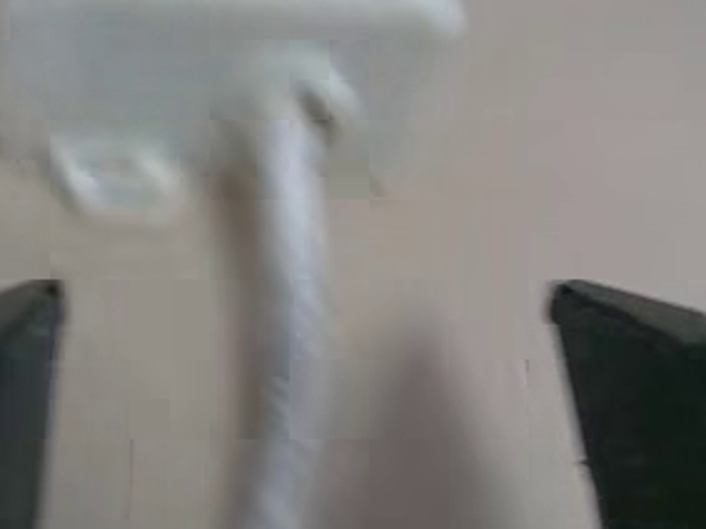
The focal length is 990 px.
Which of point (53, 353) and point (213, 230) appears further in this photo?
point (213, 230)

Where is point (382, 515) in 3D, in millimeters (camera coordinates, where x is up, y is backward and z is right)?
(-29, -117, 3)

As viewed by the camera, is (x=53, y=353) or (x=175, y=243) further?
(x=175, y=243)

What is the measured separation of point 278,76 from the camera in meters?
0.130

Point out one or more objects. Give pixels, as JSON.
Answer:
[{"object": "thin cord", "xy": [270, 462]}]

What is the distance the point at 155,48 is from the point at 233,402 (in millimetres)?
46

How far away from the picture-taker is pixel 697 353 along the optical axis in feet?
0.268

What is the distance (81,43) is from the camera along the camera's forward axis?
12.1 centimetres

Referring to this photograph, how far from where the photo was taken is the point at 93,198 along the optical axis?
0.136 meters

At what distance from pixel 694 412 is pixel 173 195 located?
0.270 feet

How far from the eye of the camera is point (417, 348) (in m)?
0.133

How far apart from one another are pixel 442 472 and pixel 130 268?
4.9 centimetres

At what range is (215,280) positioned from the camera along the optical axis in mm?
134

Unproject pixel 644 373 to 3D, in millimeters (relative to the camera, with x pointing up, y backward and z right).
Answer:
(-9, -89, 25)

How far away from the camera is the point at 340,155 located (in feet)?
0.468

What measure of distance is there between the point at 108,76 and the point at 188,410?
0.147 ft

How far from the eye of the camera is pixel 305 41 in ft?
0.415
